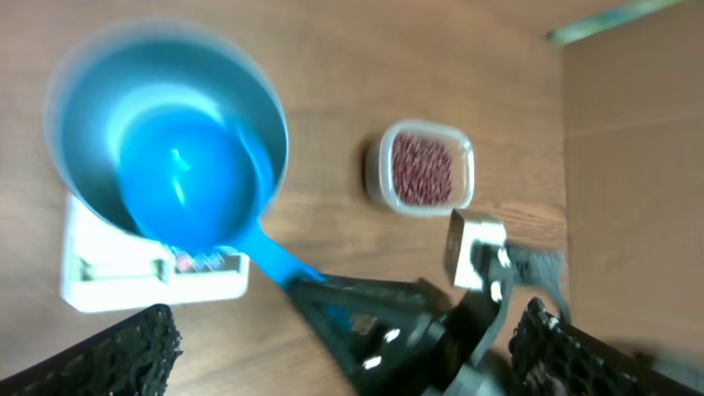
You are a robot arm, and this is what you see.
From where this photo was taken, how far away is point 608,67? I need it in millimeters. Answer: The depth is 772 mm.
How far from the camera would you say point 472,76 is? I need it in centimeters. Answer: 64.3 cm from the camera.
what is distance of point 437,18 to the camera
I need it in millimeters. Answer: Point 437,18 sits about 598 mm away.
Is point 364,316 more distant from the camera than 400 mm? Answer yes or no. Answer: No.
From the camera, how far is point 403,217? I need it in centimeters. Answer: Somewhere near 53.5 cm.
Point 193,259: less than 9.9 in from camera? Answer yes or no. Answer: No.
